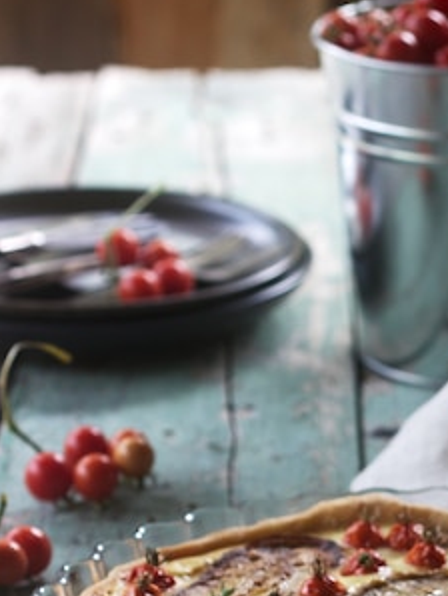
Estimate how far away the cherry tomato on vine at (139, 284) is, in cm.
136.6
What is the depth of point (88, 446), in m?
1.213
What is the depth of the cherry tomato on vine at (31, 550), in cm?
112.4
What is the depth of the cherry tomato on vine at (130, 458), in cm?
121.1
